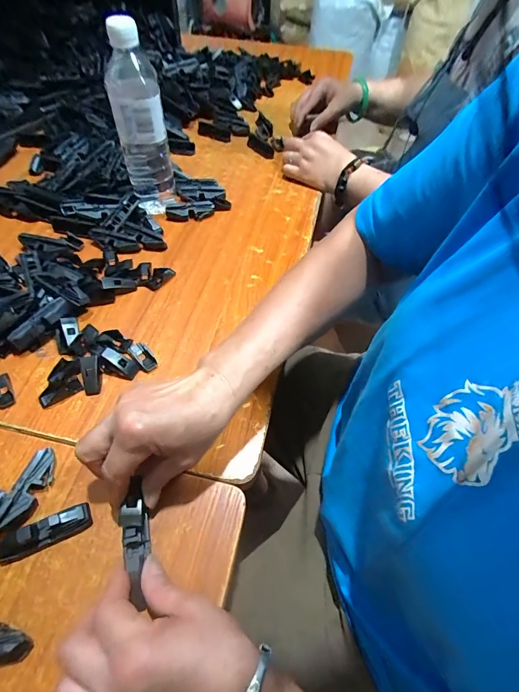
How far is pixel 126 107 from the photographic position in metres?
0.461

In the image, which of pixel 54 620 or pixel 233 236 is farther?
pixel 233 236

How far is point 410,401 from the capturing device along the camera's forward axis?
0.769ft

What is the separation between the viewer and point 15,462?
316mm

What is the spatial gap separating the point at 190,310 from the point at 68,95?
2.106 feet

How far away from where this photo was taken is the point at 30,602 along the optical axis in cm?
25.1

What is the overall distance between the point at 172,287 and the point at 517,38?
520 mm

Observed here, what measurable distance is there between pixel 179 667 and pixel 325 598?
0.659ft

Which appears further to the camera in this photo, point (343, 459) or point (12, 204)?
point (12, 204)

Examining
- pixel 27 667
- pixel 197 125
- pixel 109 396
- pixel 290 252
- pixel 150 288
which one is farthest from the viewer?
pixel 197 125

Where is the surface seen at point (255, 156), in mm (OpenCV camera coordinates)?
(-8, -355, 700)

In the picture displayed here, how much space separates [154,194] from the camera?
0.566 metres

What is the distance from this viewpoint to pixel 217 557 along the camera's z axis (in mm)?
277

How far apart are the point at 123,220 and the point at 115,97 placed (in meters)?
0.143

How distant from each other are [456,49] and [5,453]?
913 mm

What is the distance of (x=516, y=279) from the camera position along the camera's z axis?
19.0 cm

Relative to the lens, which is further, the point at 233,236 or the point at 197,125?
the point at 197,125

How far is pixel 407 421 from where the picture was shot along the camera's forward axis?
0.760ft

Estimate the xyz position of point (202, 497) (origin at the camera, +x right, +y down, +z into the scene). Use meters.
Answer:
(-0.052, 0.140, 0.304)

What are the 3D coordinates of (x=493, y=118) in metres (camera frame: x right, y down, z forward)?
(0.142, -0.136, 0.228)

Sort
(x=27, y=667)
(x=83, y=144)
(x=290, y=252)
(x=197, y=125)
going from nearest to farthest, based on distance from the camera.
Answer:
(x=27, y=667) < (x=290, y=252) < (x=83, y=144) < (x=197, y=125)

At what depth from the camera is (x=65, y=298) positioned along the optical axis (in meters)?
0.414

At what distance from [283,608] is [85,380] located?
0.318 m
